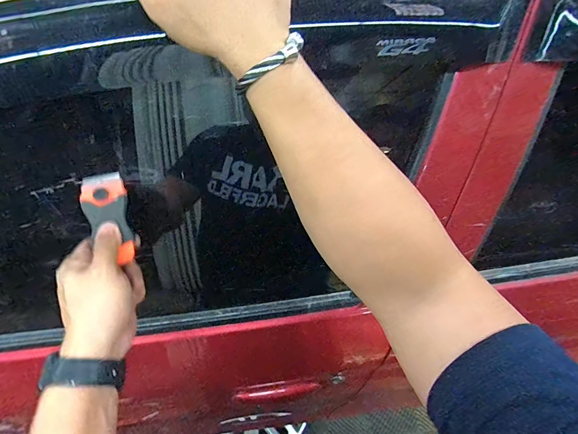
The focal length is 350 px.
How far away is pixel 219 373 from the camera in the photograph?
4.110 feet

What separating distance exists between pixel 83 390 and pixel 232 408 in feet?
3.580

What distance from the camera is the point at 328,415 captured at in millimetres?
1041

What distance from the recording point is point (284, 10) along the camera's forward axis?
0.951ft

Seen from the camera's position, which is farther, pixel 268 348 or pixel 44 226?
pixel 268 348

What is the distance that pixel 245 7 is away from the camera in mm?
260

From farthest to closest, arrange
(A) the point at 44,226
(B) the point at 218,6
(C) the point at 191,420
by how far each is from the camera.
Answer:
(C) the point at 191,420 > (A) the point at 44,226 > (B) the point at 218,6

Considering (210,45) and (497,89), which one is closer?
(210,45)

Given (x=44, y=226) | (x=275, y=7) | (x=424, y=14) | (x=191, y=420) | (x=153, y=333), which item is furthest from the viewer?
(x=191, y=420)

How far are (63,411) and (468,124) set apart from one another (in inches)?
19.58

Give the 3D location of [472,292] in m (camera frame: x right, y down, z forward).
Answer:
(0.150, 0.062, 0.285)

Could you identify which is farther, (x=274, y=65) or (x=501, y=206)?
(x=501, y=206)

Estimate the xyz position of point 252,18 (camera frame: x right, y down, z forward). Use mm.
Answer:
(-27, -149, 263)

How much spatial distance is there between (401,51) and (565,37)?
8.32 inches

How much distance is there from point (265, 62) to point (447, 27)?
18.9 cm

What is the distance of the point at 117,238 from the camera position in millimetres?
359

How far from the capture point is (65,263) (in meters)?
0.347

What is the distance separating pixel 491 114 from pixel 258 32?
0.936ft

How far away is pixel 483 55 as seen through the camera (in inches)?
14.37

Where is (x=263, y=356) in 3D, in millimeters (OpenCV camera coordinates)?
(-92, 495, 1237)

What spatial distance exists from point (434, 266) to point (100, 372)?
0.302 metres

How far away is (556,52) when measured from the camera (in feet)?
1.386

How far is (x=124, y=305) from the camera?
341 mm
